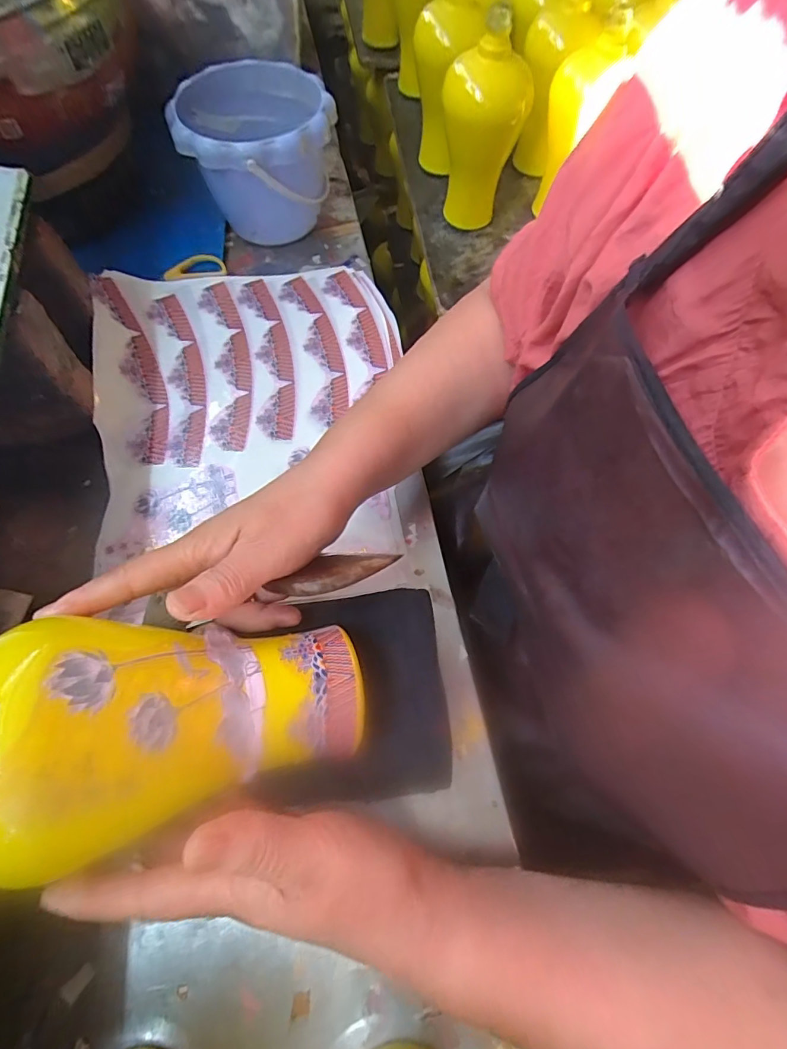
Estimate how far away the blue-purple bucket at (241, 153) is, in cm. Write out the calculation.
Opposite edges: (250, 59), (251, 244)
Physical size ≈ 19.8 cm
Apparent size = √((251 − 250)² + (244 − 59)²) = 185 px
Focal length ≈ 470 px
Distance = focal length × physical size ÷ apparent size = 470 × 19.8 ÷ 185 = 50.3 cm
